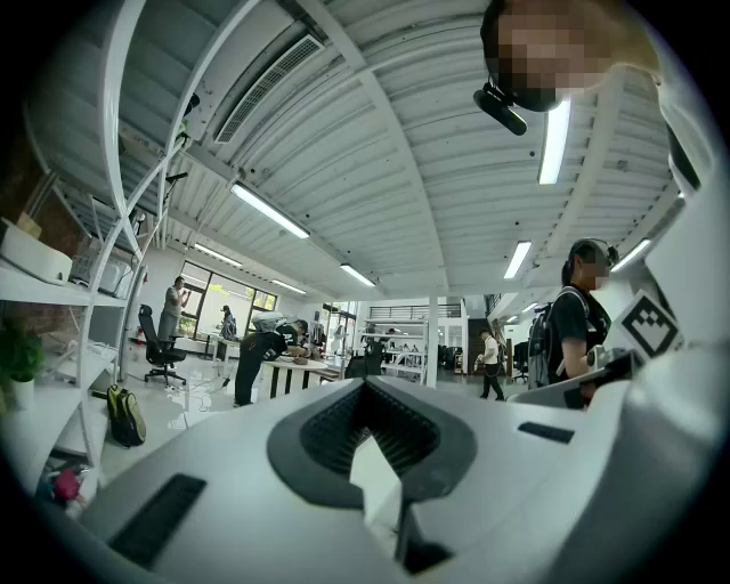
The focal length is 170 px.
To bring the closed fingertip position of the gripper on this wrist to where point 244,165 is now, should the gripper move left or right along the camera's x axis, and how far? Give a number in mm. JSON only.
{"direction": "left", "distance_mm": 1268}

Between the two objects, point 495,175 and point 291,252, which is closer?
point 495,175

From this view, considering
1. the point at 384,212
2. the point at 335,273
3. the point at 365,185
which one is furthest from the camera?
the point at 335,273

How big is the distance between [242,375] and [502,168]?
12.361ft

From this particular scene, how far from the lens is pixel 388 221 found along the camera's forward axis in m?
2.498

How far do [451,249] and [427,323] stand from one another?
220.6cm

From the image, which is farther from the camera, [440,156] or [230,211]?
[230,211]

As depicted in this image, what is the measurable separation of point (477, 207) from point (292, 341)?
2985mm

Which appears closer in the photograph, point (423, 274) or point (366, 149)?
point (366, 149)

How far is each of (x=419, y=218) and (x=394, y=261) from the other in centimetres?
140.1

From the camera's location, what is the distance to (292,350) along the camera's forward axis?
1981 mm

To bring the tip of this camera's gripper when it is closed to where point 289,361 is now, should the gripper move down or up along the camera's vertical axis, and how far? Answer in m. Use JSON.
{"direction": "down", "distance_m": 0.868}

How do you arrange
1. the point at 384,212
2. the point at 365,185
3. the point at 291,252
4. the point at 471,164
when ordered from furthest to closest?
the point at 291,252
the point at 384,212
the point at 365,185
the point at 471,164

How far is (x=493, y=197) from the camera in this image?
5.686 ft

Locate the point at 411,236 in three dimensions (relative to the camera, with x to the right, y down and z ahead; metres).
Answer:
(0.784, -0.947, 2.784)

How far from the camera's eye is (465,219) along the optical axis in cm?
220.6

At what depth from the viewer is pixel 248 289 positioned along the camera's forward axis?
15.916 ft

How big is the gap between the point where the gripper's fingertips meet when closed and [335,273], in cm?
447.0

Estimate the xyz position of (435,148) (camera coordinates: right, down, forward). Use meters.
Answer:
(0.696, -1.427, 1.343)

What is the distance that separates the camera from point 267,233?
9.606 ft

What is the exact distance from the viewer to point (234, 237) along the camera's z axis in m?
3.074

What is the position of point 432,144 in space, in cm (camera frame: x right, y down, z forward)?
(66.0, -144.3, 130.1)

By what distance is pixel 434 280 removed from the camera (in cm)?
426.9

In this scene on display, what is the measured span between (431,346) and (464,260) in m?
2.348

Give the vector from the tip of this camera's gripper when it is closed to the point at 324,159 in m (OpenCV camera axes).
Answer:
(-0.446, -1.509, 1.465)

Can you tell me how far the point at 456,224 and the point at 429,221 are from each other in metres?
0.602

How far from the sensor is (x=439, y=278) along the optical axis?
415.7 cm
